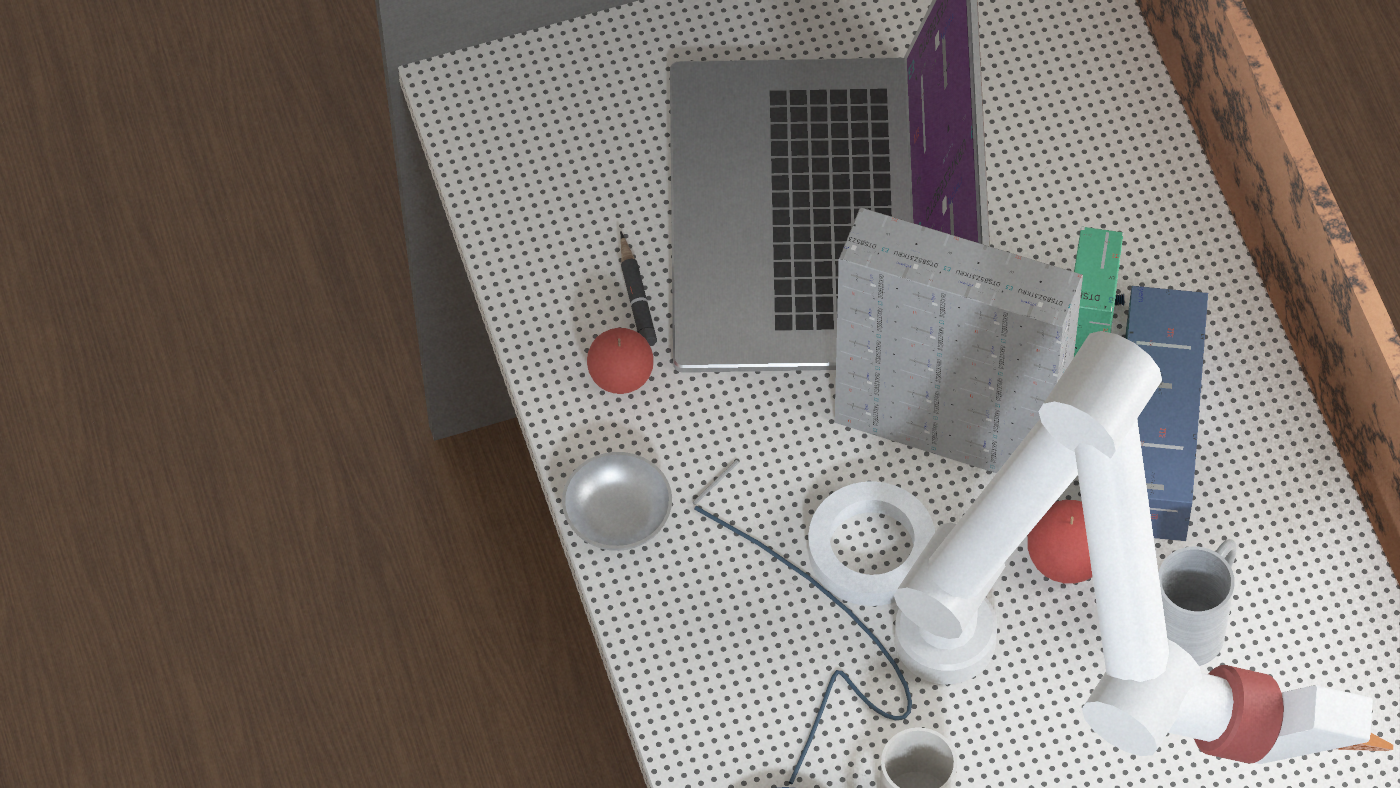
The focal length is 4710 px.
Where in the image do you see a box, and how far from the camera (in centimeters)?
(948, 339), 409.4 centimeters

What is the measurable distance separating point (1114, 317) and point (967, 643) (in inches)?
15.11

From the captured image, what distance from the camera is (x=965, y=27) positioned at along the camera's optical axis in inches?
168.08

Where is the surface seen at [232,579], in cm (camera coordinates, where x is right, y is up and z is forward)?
(-50.0, -19.8, 504.0)

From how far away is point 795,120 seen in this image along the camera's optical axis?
4.442m

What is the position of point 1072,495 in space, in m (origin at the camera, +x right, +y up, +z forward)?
(0.336, -0.092, 4.254)

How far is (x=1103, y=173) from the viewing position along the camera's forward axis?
14.514 feet

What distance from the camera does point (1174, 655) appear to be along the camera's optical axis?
374.6cm

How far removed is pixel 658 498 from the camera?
13.919 feet

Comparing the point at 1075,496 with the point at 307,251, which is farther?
the point at 307,251

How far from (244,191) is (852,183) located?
109.3 centimetres

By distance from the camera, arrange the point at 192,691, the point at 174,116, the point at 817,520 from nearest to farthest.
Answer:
1. the point at 817,520
2. the point at 192,691
3. the point at 174,116

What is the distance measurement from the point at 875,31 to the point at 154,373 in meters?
1.062

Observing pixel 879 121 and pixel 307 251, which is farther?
pixel 307 251

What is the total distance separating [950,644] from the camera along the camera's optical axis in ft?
13.552

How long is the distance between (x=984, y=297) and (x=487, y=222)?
0.589 m

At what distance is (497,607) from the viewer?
501.9 centimetres

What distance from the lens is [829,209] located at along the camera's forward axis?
439.3 centimetres
